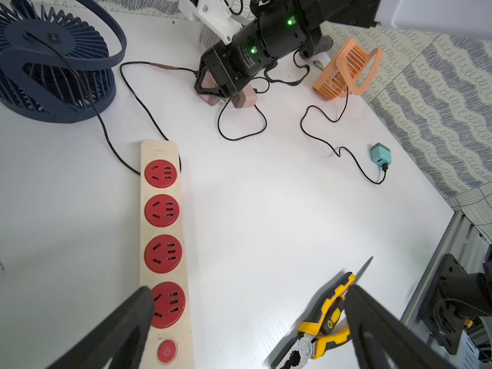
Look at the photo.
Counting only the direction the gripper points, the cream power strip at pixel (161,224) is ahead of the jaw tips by 11.8 cm.
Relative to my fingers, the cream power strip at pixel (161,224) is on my left.
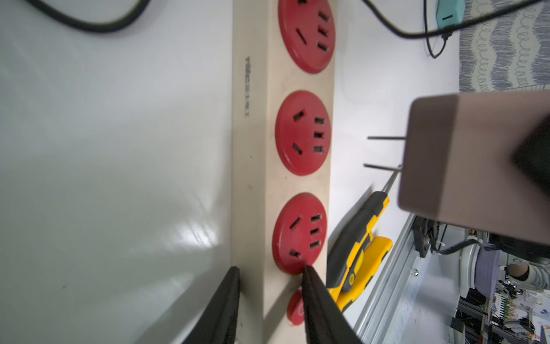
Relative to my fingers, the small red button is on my right.
